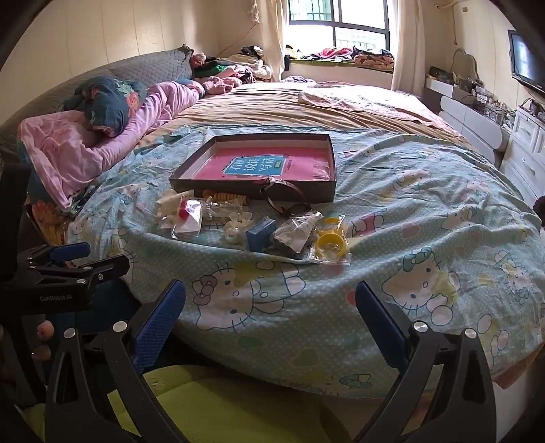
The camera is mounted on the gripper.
Depth of the spot at pixel (414, 102) from the viewer?
About 39.6 inches.

Under 6 inches from the camera, the spot at pixel (117, 243)?
No.

Measure how far the spot at pixel (282, 199) and the spot at pixel (258, 196) are from each other.
About 1.6 inches.

The spot at pixel (333, 167) is how far from the camera?
About 14.0 inches.

Tell me if the spot at pixel (305, 204) is beyond 7.7 inches from the camera.
Yes.

Say how far the spot at pixel (378, 174) is from the spot at pixel (333, 167).
About 4.1 inches.

Quick one: depth of the spot at pixel (378, 174)?
About 14.6 inches.

